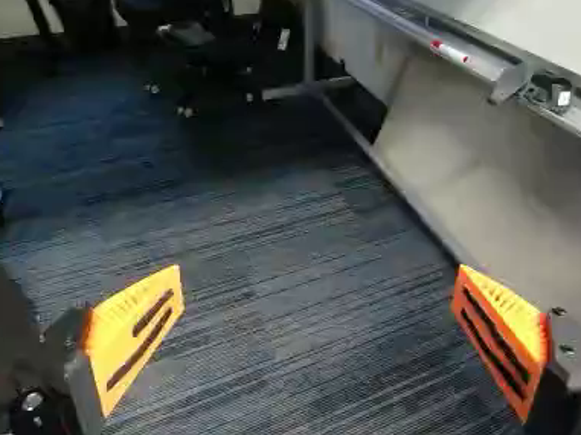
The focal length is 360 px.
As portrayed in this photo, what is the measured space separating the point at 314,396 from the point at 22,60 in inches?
114.14

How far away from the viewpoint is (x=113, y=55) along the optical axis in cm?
256.4

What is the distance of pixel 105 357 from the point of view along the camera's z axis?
133mm

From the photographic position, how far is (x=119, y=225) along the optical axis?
54.91 inches

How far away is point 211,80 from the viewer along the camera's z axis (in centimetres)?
223.6

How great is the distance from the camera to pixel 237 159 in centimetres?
167.6

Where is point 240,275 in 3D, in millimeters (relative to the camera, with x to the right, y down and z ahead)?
(-166, 188, 1225)

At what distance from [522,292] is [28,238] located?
1.651 m

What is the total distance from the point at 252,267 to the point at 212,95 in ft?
4.226

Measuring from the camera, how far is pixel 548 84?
65.7 centimetres

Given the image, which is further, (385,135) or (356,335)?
(385,135)

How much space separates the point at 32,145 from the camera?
5.841ft

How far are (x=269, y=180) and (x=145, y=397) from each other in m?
0.893

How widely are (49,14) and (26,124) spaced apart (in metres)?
1.170

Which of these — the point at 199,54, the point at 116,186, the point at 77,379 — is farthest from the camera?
the point at 199,54

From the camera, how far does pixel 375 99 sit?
1881 millimetres

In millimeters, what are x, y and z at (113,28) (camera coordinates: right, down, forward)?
(-1271, -1360, 2584)

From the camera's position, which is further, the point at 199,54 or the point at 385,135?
the point at 199,54

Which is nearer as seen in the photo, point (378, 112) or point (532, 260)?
point (532, 260)

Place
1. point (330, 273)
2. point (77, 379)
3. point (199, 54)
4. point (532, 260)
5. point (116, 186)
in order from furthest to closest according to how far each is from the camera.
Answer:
point (199, 54) > point (116, 186) > point (330, 273) > point (532, 260) > point (77, 379)

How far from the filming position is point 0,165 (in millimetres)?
1670

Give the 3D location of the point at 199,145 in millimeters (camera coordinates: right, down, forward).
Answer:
(-440, -346, 1751)

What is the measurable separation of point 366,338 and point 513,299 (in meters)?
0.973
